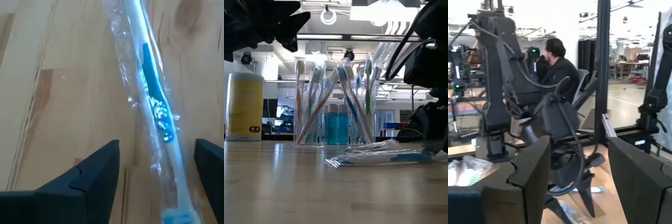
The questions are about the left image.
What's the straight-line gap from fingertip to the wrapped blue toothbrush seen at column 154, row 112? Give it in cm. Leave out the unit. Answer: 2.0
